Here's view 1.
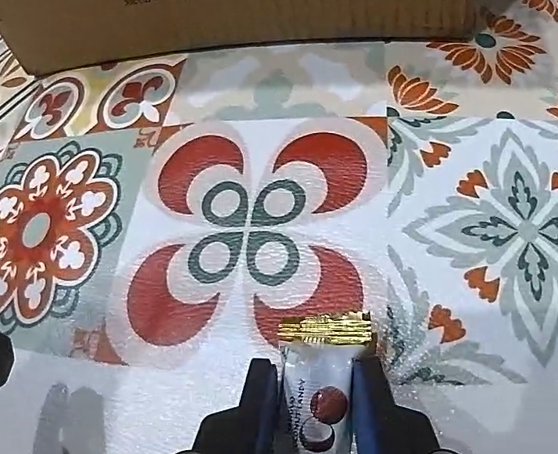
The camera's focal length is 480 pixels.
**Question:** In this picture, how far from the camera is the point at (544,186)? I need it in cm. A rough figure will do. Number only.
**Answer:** 15

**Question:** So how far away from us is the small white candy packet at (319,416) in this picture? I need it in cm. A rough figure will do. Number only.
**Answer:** 11

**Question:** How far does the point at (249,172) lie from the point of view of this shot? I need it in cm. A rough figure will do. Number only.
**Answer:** 17

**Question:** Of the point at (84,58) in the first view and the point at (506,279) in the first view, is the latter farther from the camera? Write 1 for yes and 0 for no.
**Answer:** 0

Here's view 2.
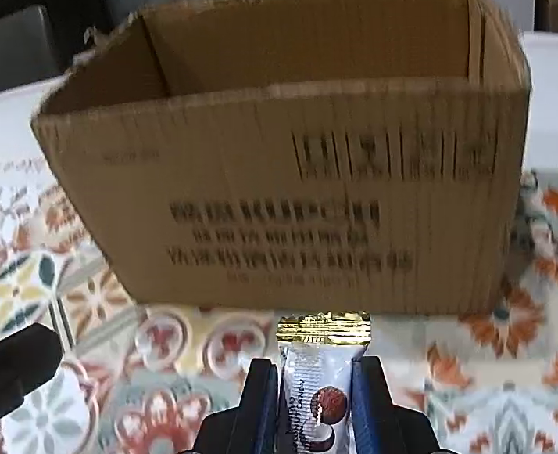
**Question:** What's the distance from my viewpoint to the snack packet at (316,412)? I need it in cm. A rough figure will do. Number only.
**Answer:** 12

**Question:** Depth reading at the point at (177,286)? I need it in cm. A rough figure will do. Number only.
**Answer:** 29

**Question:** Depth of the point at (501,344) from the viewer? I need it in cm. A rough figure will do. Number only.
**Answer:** 24

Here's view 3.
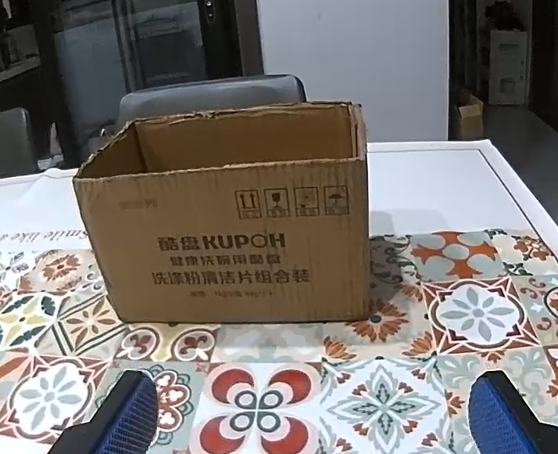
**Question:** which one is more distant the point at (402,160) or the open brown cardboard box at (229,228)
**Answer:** point at (402,160)

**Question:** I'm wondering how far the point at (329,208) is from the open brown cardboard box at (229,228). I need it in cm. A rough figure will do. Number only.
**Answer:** 8

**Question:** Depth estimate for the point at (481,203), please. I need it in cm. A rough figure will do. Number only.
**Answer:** 56

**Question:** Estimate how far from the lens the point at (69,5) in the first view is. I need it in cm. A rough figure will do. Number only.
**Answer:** 19

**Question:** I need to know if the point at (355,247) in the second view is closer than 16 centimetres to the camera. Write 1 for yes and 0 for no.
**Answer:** 0

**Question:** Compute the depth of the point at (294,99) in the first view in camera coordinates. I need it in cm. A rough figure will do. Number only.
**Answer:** 19

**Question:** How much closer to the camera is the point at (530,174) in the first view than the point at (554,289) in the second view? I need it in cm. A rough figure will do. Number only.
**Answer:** 11

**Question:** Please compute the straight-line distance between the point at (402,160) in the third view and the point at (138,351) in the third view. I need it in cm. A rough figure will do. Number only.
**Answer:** 48

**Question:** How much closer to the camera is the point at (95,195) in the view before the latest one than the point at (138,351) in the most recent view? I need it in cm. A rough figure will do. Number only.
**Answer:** 16

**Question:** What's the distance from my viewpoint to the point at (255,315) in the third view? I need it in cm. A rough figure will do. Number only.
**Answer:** 41

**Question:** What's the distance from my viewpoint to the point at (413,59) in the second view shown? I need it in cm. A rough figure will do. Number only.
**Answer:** 30

